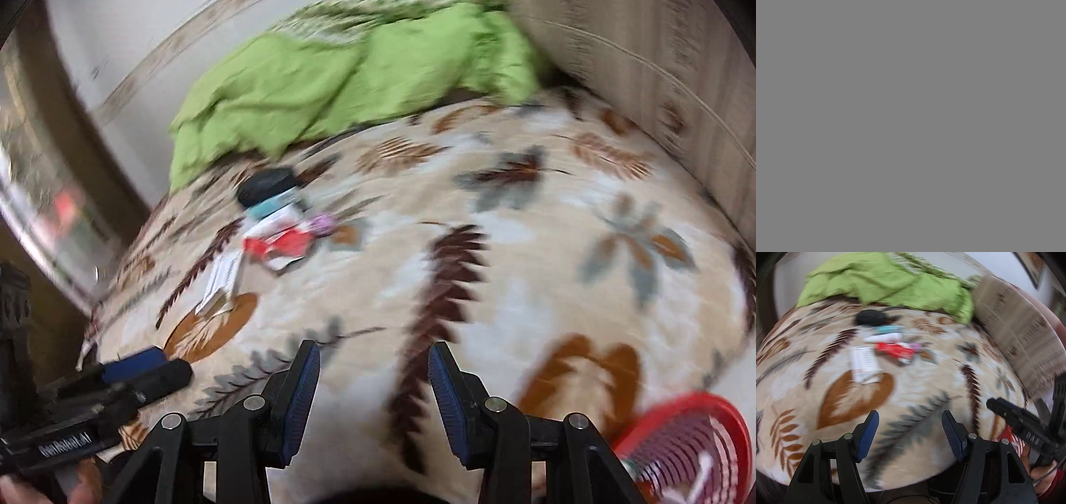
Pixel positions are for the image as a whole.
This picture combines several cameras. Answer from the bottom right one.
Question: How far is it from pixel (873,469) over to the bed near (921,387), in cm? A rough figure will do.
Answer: 18 cm.

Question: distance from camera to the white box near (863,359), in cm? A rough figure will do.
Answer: 24 cm.

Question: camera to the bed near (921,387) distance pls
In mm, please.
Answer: 252 mm.

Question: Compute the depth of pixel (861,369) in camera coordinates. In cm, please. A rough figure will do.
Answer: 22 cm.

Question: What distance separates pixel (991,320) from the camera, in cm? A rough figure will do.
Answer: 53 cm.

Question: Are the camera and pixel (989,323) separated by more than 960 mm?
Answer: No.

